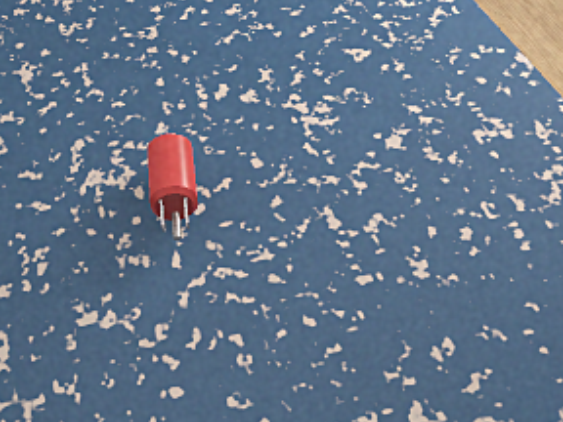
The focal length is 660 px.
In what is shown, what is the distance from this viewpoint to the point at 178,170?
1.149ft

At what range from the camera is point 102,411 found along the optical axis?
1.013 ft

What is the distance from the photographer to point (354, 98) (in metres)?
0.42

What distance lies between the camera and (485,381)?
0.33 meters

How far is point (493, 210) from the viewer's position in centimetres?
38.1
